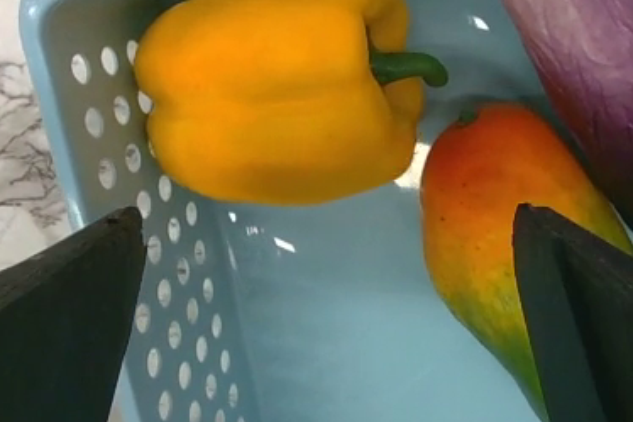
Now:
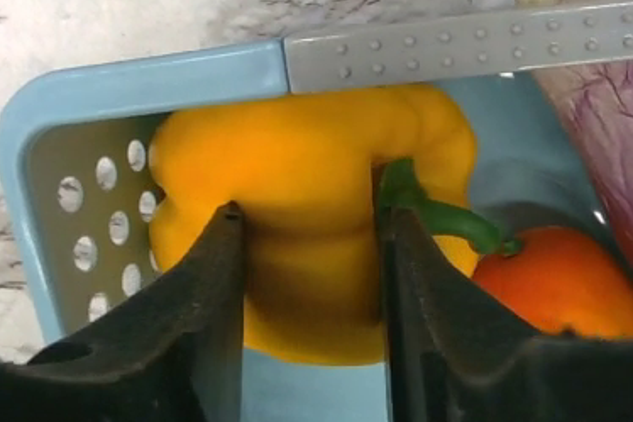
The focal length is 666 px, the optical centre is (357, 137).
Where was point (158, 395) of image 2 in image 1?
on the gripper
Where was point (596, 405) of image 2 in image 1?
on the gripper
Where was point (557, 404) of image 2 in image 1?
on the gripper
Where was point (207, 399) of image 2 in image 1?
on the gripper
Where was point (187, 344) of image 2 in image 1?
on the gripper
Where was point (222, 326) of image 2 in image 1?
on the gripper
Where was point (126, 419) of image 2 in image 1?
on the gripper
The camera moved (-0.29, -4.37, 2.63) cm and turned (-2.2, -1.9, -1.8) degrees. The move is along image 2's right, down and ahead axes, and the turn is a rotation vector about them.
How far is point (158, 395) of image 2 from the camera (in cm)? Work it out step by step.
In image 1: it moves with the camera, so can't triangulate
Estimated depth: about 5.9 cm
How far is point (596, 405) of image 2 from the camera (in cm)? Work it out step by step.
In image 1: it moves with the camera, so can't triangulate
Estimated depth: about 3.1 cm
